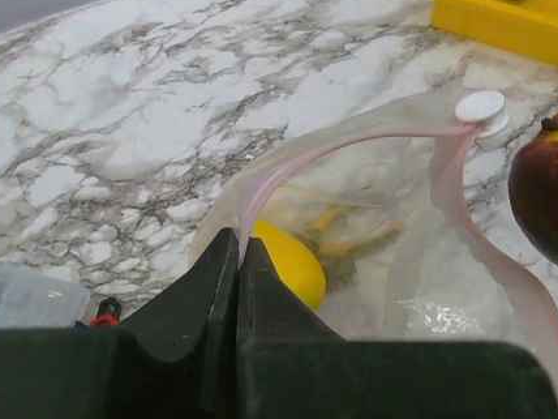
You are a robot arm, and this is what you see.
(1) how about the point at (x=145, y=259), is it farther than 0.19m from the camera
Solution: yes
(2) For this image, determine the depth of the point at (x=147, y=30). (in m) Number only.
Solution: 0.612
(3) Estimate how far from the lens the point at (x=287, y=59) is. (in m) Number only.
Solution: 0.580
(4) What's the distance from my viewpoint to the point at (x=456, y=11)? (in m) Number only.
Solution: 0.554
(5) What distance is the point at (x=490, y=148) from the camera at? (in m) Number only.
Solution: 0.511
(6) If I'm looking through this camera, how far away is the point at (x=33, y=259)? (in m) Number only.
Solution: 0.474
